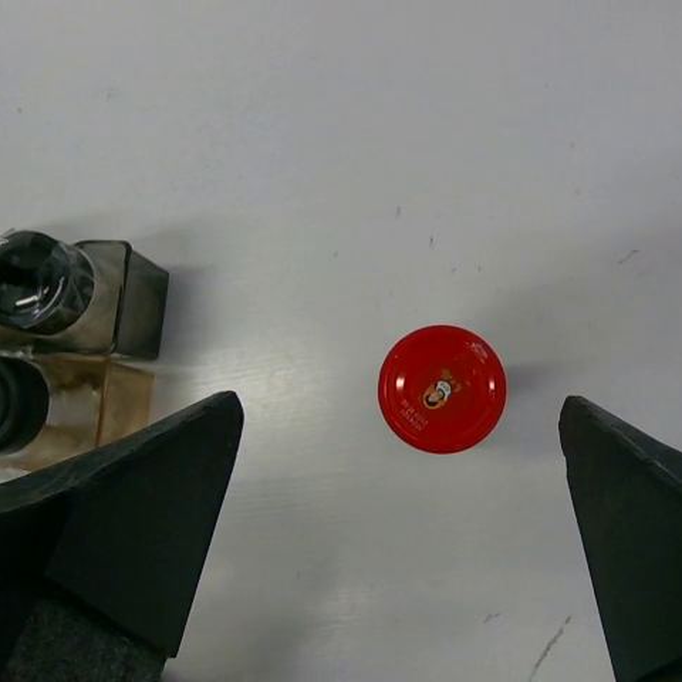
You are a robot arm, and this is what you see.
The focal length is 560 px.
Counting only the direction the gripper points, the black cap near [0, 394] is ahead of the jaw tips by 9.6 centimeters.
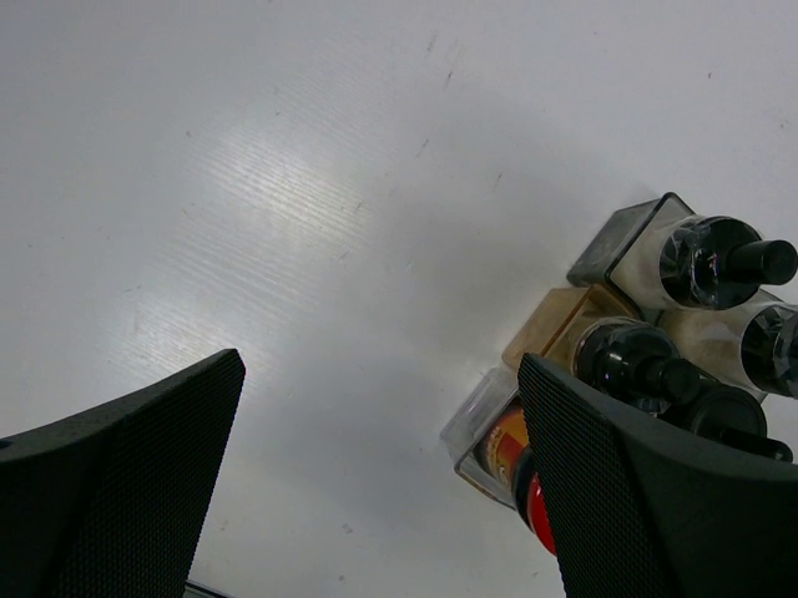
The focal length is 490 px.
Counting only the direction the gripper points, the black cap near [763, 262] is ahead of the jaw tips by 10.1 centimeters.
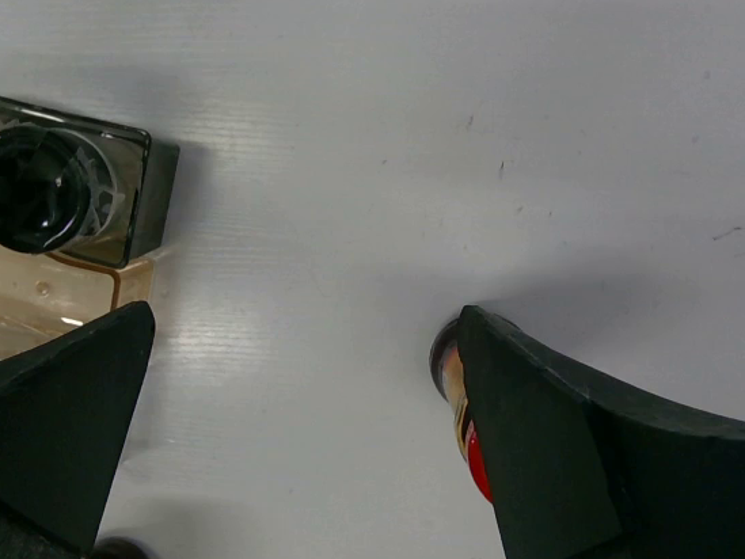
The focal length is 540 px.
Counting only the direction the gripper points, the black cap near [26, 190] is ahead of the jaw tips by 9.7 centimeters.
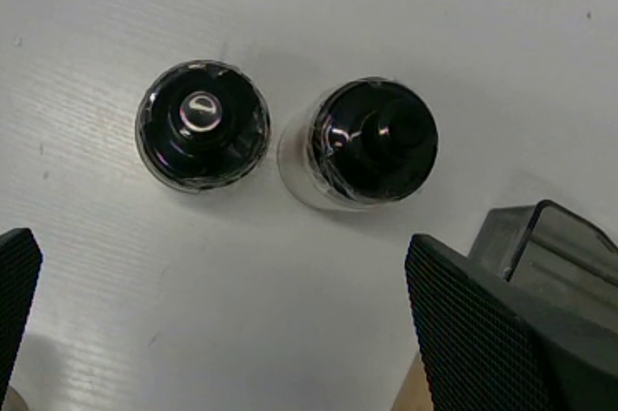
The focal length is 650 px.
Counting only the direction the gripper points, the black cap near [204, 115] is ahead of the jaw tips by 10.3 centimeters.
